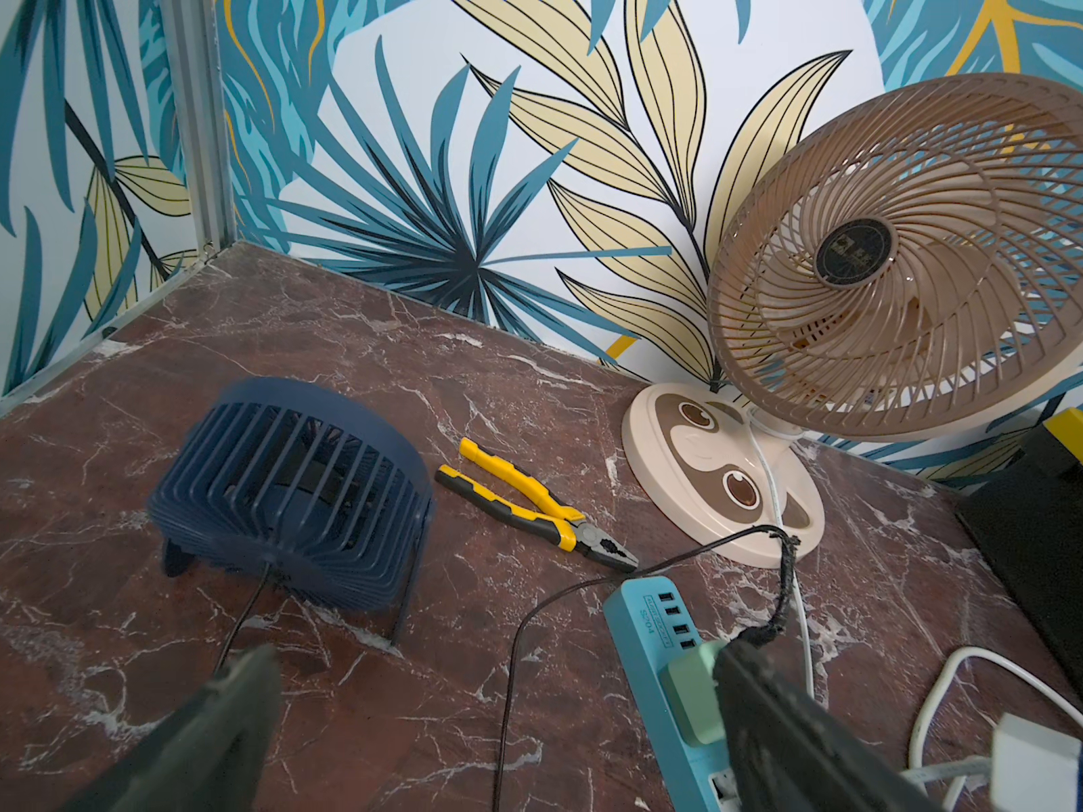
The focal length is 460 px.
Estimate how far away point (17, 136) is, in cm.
33.3
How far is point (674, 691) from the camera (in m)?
0.279
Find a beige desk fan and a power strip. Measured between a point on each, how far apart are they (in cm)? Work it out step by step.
Beige desk fan: pixel (926, 263), depth ≈ 30.4 cm
Power strip: pixel (652, 627), depth ≈ 31.6 cm
Gap across the image ≈ 29.5 cm
Depth gap = 31.6 - 30.4 = 1.2 cm
Total distance = √(gap across the image² + depth gap²) = √(29.5² + 1.2²) = 29.5 cm
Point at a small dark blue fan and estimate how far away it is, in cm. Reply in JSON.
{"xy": [295, 486], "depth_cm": 19.7}
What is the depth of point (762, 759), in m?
0.081
